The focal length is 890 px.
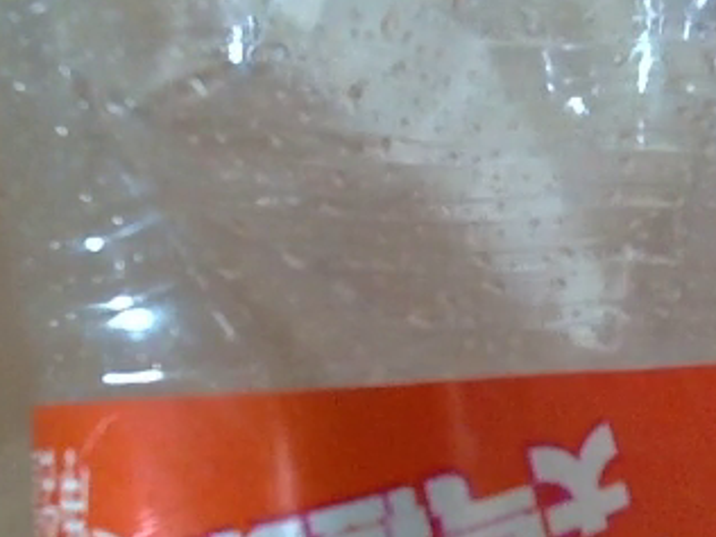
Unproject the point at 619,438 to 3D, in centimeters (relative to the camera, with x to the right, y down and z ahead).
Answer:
(1.1, 0.7, 3.7)

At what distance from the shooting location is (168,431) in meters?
0.038

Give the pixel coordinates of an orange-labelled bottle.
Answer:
(406,488)

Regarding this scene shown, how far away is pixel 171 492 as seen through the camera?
3.8 cm

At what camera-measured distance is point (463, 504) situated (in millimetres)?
35

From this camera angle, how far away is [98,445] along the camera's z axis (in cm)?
4.0

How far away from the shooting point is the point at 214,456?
37 millimetres

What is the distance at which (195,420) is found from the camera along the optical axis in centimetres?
3.8

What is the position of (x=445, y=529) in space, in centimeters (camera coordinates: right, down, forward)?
(0.3, 1.0, 3.5)

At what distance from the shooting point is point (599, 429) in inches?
1.44

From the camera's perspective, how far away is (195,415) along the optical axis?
38 millimetres
